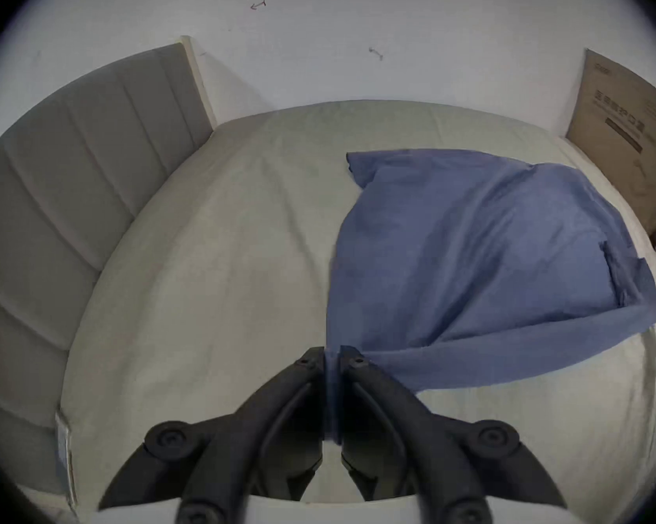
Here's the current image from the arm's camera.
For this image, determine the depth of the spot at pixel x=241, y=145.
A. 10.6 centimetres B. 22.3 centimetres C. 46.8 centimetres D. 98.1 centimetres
C
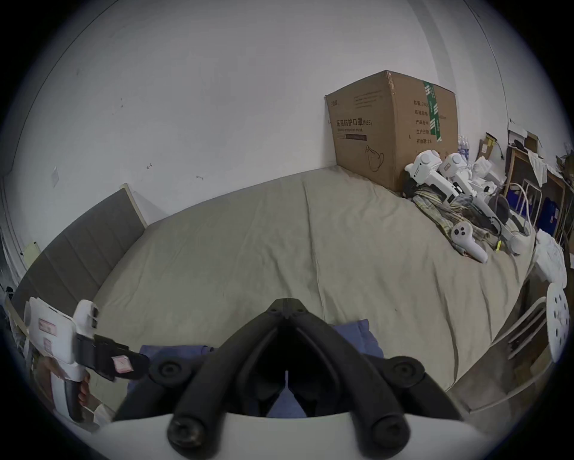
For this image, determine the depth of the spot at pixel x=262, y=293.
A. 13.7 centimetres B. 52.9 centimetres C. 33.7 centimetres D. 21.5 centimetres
C
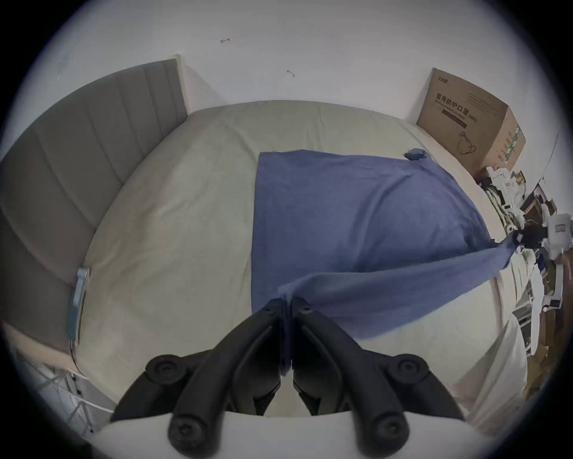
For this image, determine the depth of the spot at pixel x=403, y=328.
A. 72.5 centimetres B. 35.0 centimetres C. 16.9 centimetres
C
